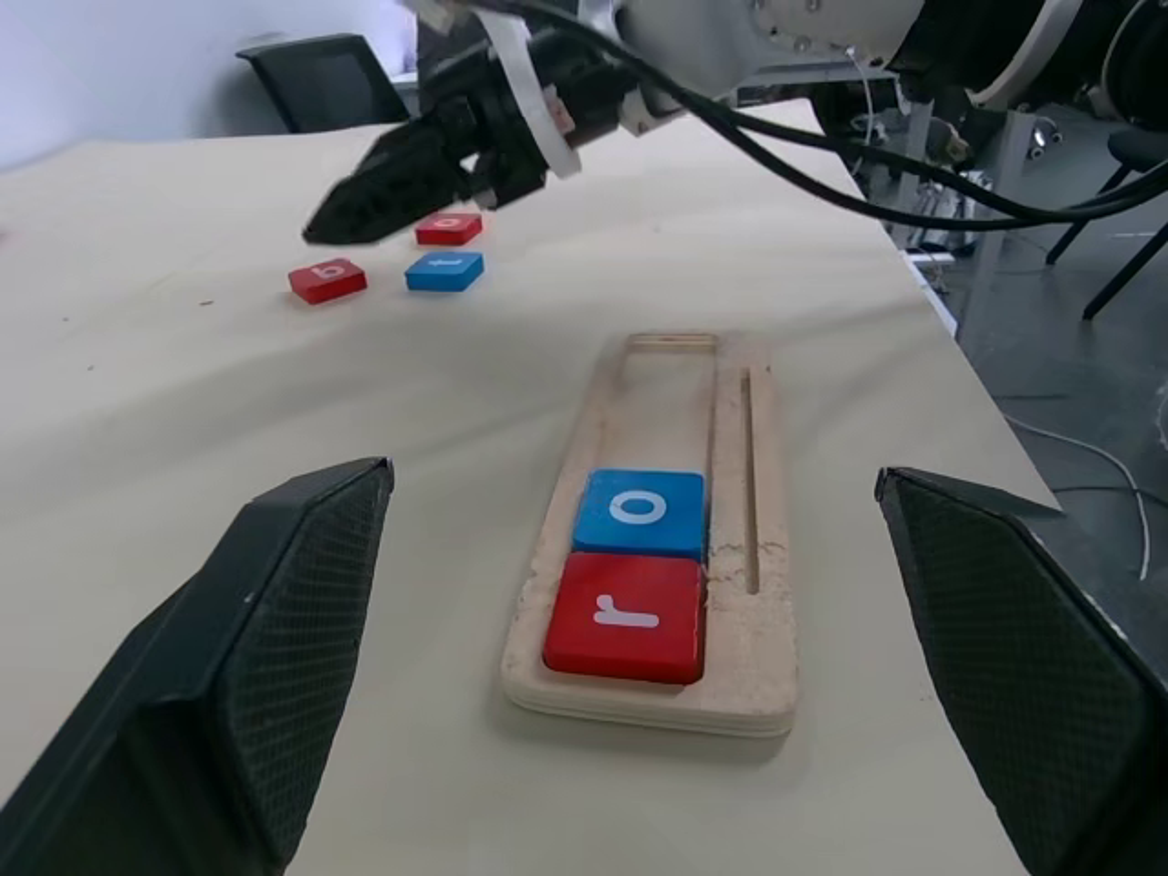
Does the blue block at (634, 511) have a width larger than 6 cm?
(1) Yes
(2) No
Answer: 2
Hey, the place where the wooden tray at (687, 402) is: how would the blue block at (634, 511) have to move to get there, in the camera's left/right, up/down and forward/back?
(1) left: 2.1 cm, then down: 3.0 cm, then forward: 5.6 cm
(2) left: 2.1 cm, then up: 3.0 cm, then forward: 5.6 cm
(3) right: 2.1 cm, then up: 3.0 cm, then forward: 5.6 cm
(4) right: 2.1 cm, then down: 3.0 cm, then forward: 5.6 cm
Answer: 3
